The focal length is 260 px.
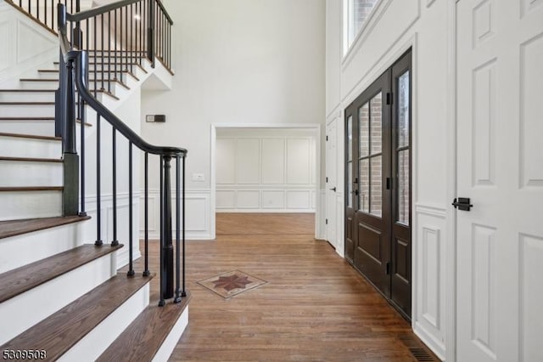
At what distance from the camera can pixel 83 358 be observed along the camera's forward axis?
3.51 feet

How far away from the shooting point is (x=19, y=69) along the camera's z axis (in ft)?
9.62

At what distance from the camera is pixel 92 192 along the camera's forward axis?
2.66 meters

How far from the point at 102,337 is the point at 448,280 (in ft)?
5.88

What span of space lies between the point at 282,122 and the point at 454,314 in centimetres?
378

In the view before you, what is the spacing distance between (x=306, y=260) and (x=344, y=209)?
2.74 ft

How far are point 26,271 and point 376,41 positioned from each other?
3.01 m

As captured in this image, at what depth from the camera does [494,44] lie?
118 centimetres

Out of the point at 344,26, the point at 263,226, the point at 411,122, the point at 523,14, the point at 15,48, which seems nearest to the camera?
the point at 523,14

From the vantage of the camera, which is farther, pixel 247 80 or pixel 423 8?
pixel 247 80

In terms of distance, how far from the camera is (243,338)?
1753mm

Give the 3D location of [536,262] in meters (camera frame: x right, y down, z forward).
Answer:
(1.02, 0.31, 1.01)

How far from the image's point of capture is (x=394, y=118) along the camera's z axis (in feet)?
7.13

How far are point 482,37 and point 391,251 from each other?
5.18 feet

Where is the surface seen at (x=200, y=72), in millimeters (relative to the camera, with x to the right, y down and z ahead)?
(-1252, -1911, 4648)

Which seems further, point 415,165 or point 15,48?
point 15,48

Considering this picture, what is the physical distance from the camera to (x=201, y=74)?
465 cm

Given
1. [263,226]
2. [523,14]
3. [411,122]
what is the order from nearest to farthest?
[523,14] → [411,122] → [263,226]

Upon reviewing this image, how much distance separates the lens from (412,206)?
6.12 ft

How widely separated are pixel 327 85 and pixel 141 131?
332 centimetres

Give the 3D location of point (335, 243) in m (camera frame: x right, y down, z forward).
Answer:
(0.96, 0.94, 3.95)

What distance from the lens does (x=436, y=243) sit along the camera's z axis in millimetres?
1620

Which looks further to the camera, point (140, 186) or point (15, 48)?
point (140, 186)
